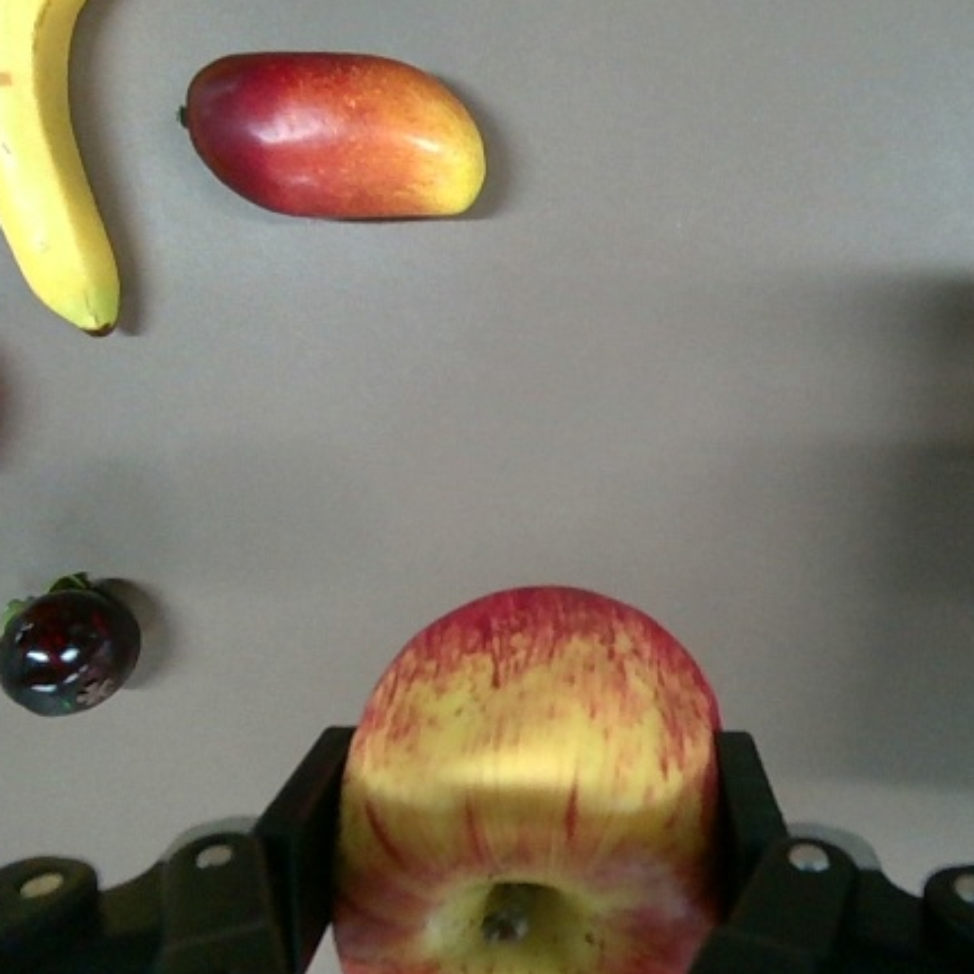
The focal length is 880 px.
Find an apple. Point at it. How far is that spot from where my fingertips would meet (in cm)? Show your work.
Where the fingertips would meet: at (535, 797), depth ≈ 16.4 cm
Apple: at (529, 778), depth ≈ 12.5 cm
Ahead = object depth - fingertip depth = 12.5 - 16.4 = -3.9 cm
Right of the fingertips ≈ 0.2 cm
Down from the fingertips ≈ -1.7 cm
Total distance = √(ahead² + right² + down²) = √((-3.9)² + 0.2² + (-1.7)²) = 4.3 cm
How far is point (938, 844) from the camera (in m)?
0.468
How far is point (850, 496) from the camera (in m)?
0.421
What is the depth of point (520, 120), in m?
0.383
